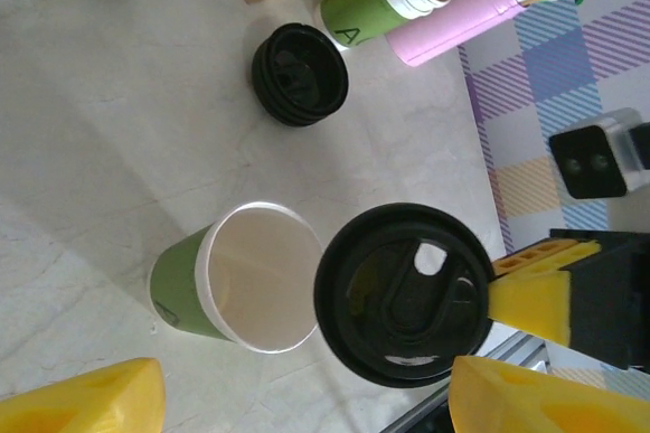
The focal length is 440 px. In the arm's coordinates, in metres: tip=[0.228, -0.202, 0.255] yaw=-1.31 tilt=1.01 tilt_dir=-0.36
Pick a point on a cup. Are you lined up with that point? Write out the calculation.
Cup: pixel (235, 281)
Spot straight below the gripper: (35, 365)
Gap right in the picture ≈ 0.122 m
Gap up in the picture ≈ 0.059 m
Picture right, in the arm's axes = (cos(yaw), sin(yaw)) = (cos(-1.31), sin(-1.31)) = (0.258, -0.966)
Picture up, in the arm's axes = (-sin(yaw), cos(yaw)) = (0.966, 0.258)
Move = gap right × picture right + gap up × picture up = 0.122 × (0.258, -0.966) + 0.059 × (0.966, 0.258) = (0.088, -0.103) m
Goal = tip + move = (0.228, -0.202) + (0.088, -0.103) = (0.316, -0.305) m
Distance to move = √(0.088² + (-0.103)²) = 0.135 m
Lined up (within 0.02 m)? 0.135 ≥ 0.02, so no
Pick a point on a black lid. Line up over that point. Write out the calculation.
Black lid: pixel (396, 322)
Spot straight below the gripper: (35, 365)
Gap right in the picture ≈ 0.103 m
Gap up in the picture ≈ 0.019 m
Picture right, in the arm's axes = (cos(yaw), sin(yaw)) = (cos(-1.31), sin(-1.31)) = (0.258, -0.966)
Picture up, in the arm's axes = (-sin(yaw), cos(yaw)) = (0.966, 0.258)
Move = gap right × picture right + gap up × picture up = 0.103 × (0.258, -0.966) + 0.019 × (0.966, 0.258) = (0.045, -0.095) m
Goal = tip + move = (0.228, -0.202) + (0.045, -0.095) = (0.273, -0.297) m
Distance to move = √(0.045² + (-0.095)²) = 0.105 m
Lined up before the move (within 0.02 m)? 0.105 ≥ 0.02, so no
